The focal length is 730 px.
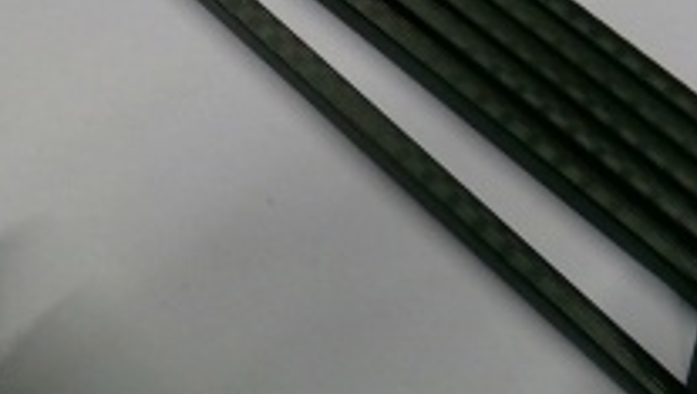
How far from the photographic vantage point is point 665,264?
0.351 ft

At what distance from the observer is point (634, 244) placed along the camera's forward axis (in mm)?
108

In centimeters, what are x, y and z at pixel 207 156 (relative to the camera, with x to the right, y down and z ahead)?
(-2.2, -0.6, 11.0)

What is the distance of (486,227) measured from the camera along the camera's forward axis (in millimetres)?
107

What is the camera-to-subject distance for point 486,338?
4.02 inches

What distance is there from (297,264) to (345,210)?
0.43 inches

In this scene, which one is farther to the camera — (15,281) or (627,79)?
(627,79)

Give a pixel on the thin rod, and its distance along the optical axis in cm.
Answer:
[355, 109], 11.4 cm

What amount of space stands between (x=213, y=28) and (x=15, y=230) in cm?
4.6

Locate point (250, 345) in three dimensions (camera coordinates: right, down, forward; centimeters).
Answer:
(-1.3, 2.0, 9.8)

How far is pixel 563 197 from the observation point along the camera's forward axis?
0.112m

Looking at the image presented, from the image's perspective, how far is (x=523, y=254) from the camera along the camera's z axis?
10.6 cm

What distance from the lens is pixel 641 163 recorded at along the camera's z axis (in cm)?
11.4

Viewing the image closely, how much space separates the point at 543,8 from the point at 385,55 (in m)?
0.028

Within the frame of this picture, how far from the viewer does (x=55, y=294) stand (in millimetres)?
99

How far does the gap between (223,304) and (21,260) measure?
30 millimetres
